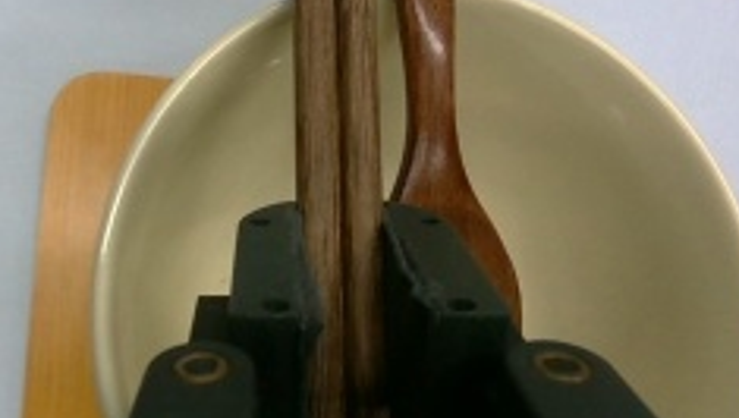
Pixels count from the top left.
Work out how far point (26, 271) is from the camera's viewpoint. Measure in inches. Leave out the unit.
6.2
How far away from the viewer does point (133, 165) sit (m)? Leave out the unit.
0.104
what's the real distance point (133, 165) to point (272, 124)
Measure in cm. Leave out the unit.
4.2
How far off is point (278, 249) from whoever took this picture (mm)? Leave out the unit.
82
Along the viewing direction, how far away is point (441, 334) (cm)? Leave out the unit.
7.4
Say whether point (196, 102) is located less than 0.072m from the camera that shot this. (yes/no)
No.
